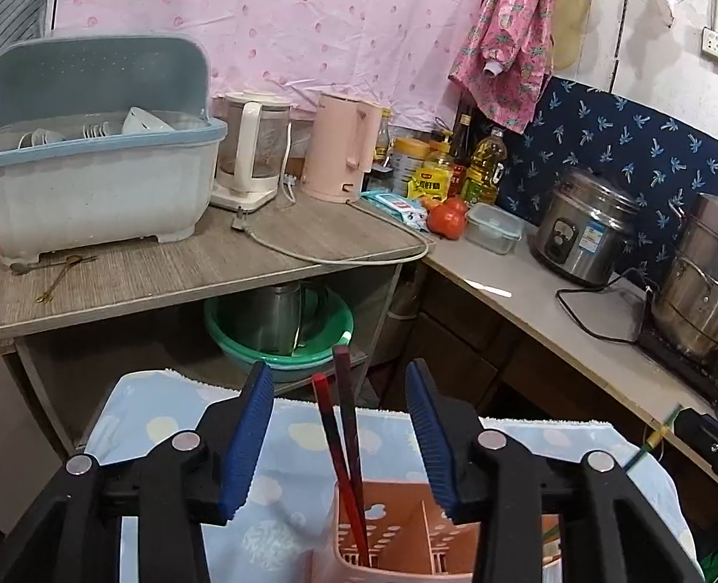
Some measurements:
what is distance of pixel column 292, row 57 to the camera
[centimeters] -> 73.1
Camera-to-pixel column 149, row 340 range? [centimeters] -> 80.1
Figure out whether the brighter red chopstick located at column 330, row 442 or the blue patterned cloth located at column 275, row 533 is nearer the camera. -> brighter red chopstick
More than 40 centimetres between the camera and the pink holder located at column 392, row 564? True or false? -> false
Is the counter located at column 190, row 271 nearer to the camera than pixel column 95, row 405, or the other way round? -> counter located at column 190, row 271
Checking: how far is pixel column 80, row 305 from my camera right now? [centimeters] -> 37.1
What is the direct line distance between the blue patterned cloth located at column 275, row 533 and the brighter red chopstick located at column 330, row 442? [centimeters] -> 17.3
